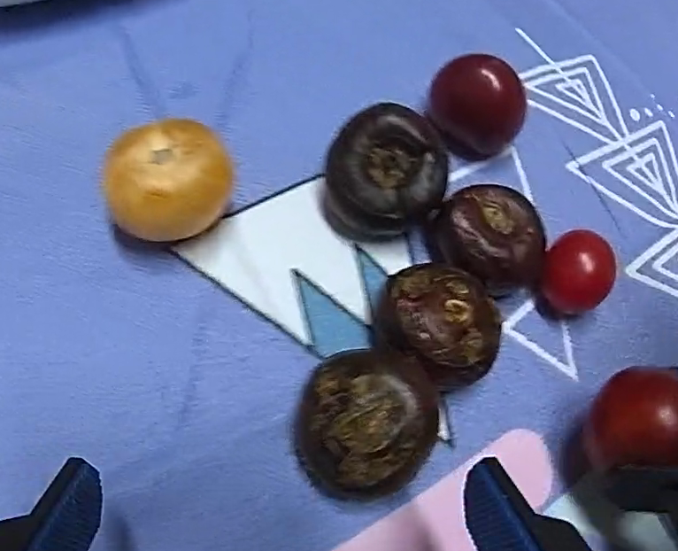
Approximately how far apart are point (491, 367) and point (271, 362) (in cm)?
6.8

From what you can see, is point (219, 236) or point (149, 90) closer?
point (219, 236)

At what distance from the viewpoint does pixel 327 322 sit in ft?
0.572

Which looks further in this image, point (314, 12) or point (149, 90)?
point (314, 12)

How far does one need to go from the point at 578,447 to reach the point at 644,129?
177 millimetres

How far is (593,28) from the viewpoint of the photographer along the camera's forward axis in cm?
28.4

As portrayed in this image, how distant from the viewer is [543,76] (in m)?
0.251

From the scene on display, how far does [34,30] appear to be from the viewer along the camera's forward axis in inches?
8.60

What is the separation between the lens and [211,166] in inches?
6.45

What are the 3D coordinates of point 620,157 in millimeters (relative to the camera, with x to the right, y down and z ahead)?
(137, -59, 234)

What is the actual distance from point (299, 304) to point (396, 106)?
0.074 metres

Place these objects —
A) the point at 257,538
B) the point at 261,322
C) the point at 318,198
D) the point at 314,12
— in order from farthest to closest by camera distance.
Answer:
the point at 314,12, the point at 318,198, the point at 261,322, the point at 257,538

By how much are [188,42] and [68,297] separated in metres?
0.130

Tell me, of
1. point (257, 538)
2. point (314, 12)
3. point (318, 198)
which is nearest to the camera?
point (257, 538)

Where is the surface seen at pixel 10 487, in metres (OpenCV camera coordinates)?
(-0.098, 0.062, 0.132)

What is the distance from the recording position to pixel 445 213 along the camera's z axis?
0.593 ft

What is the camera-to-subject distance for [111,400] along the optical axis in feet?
0.495

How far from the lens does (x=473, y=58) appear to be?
0.652 feet

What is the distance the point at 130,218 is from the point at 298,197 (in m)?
0.062

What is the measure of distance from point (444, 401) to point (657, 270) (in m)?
0.119

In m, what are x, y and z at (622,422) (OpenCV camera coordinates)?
(0.081, 0.039, 0.135)

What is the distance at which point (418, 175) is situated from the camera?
178 mm
